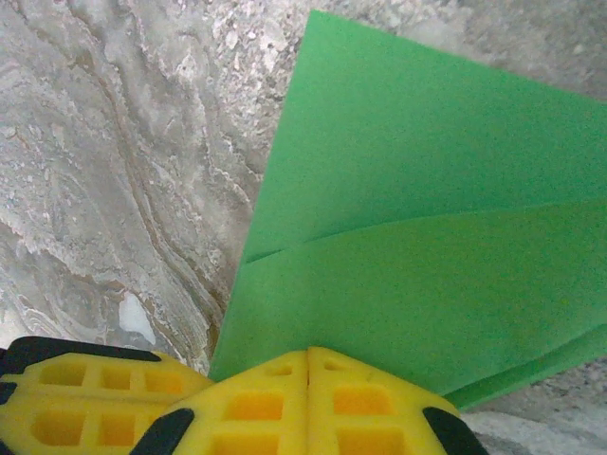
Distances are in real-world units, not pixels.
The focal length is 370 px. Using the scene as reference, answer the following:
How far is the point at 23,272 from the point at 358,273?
7.25 inches

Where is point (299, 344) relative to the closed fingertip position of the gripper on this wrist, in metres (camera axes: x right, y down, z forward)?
(-0.002, -0.006, -0.001)

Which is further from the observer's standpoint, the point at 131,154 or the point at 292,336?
the point at 131,154

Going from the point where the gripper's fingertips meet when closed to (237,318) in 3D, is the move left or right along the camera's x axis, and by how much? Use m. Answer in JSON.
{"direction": "left", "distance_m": 0.020}

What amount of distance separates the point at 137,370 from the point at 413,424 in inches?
3.24

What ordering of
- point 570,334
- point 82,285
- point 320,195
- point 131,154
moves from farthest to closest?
point 82,285, point 131,154, point 320,195, point 570,334

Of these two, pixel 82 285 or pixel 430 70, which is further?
pixel 82 285

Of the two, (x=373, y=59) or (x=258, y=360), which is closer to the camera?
(x=373, y=59)

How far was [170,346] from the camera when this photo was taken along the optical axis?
0.419 feet

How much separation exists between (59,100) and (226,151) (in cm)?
8.5

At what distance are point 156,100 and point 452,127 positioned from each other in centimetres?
8.4

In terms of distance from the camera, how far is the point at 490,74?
0.203 ft

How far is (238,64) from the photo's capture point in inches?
3.57

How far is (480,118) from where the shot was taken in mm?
62

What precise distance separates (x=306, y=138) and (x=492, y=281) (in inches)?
1.84

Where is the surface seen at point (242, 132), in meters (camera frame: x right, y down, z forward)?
(-0.016, -0.024, 0.094)

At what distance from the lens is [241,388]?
0.071 metres

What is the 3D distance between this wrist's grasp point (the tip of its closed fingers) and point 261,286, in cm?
2.4

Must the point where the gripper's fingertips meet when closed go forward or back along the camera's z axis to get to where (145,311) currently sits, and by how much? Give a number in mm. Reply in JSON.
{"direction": "forward", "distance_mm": 38}

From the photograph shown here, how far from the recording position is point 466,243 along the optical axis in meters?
0.066

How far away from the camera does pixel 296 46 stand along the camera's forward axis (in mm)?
81

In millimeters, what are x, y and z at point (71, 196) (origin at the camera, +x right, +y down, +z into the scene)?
(-92, -12, 145)

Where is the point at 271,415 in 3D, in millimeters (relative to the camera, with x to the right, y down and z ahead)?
(-6, 37, 72)

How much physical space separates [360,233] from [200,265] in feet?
0.183

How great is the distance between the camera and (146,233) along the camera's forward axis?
123mm

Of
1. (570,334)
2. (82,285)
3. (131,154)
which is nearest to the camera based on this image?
(570,334)

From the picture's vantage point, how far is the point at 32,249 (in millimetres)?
172
